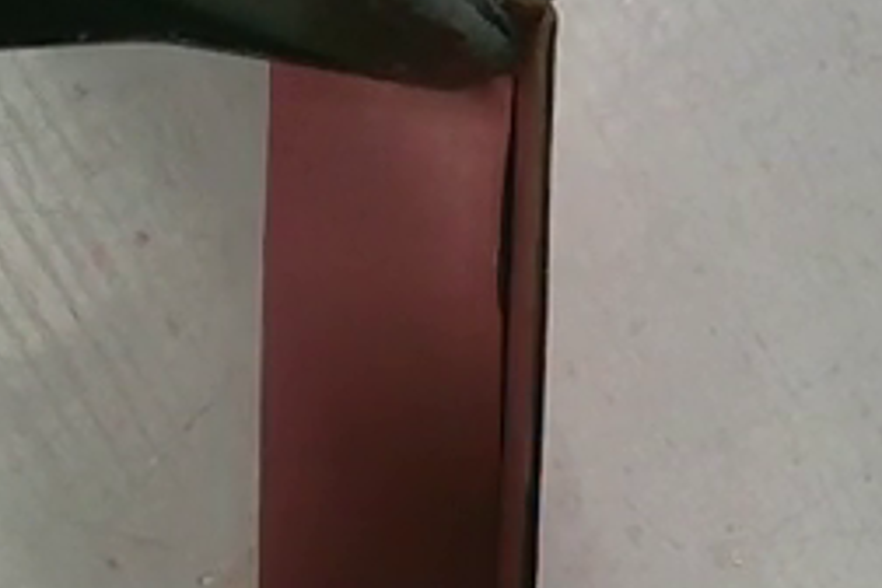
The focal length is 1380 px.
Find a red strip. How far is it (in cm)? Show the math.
Location: (386, 344)
Opposite edges: (260, 501), (529, 509)
Size in the image = sqrt((529 - 260)^2 + (509 - 501)^2) = 269 px
Real size: about 2.6 cm
Distance from the camera = focal length * real size / size in the image = 1380 * 2.6 / 269 = 13.3 cm
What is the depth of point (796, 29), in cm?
20.9
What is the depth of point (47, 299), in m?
0.204
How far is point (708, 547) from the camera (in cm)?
21.3
